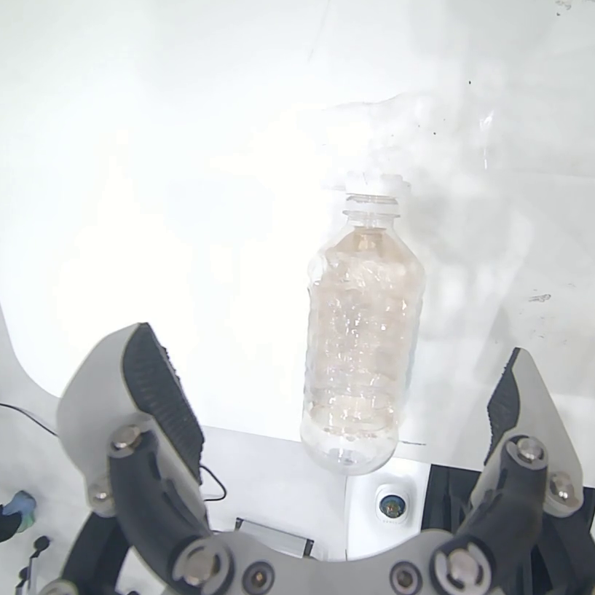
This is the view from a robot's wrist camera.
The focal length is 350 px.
(1) How wide should I open the fingers to get around the bottle in m? Answer in a sentence.
Solution: To fit around the bottle, the fingers should spread 0.06 m.
(2) Give me a length estimate for the bottle. Measure in m. Answer in a sentence.
Solution: End to end, the bottle spans about 0.17 m.
(3) Let me know the depth of the bottle. Measure in m. Answer in a sentence.
Solution: In this image, the depth of the bottle is roughly 0.18 m.
